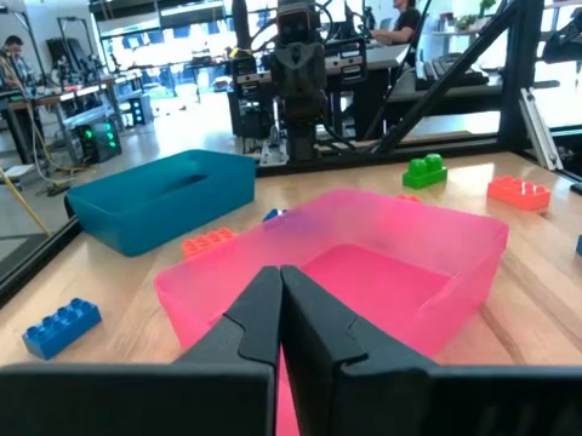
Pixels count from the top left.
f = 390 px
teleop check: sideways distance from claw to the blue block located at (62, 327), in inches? left by 7.0 in
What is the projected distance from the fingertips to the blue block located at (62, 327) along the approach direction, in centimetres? around 21.0 cm
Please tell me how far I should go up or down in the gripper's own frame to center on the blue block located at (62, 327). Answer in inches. down by 6.3 in
